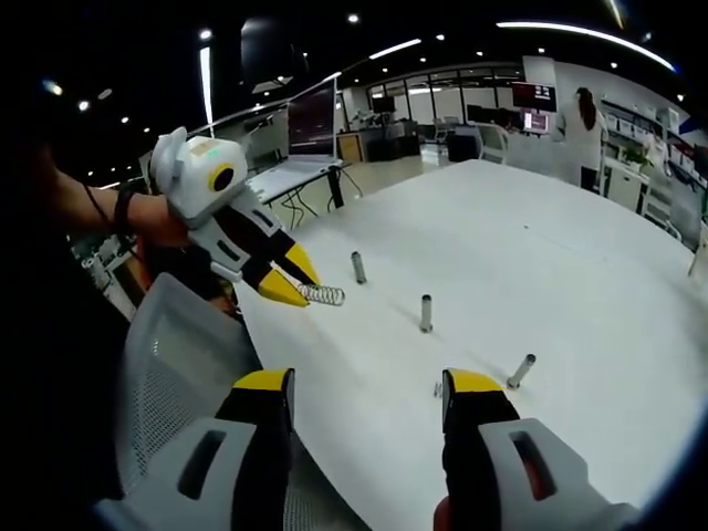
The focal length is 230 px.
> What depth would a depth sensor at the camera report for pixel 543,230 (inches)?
16.7 inches
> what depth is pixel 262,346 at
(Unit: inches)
12.5 inches
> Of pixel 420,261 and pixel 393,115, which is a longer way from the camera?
pixel 393,115
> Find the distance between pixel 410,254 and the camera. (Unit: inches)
17.2 inches
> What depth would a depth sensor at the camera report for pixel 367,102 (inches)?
195.4 inches
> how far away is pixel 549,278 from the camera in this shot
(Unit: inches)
12.3 inches
